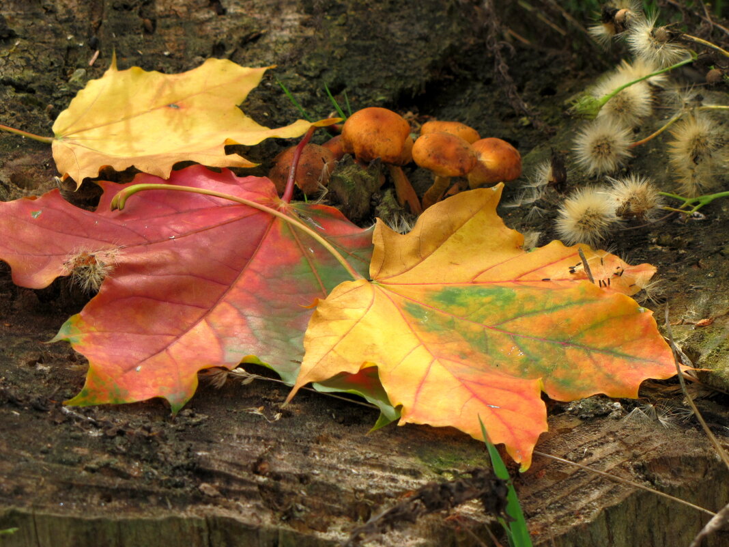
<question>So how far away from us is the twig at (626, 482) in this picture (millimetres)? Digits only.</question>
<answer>306</answer>
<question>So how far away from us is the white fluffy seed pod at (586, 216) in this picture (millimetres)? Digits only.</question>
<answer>397</answer>
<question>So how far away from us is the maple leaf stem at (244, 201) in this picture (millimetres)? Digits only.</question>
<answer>357</answer>
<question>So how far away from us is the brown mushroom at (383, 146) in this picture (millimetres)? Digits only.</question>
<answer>388</answer>
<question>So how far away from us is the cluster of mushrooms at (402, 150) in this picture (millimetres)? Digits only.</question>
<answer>398</answer>
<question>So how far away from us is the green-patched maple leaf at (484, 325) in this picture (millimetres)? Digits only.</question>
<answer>335</answer>
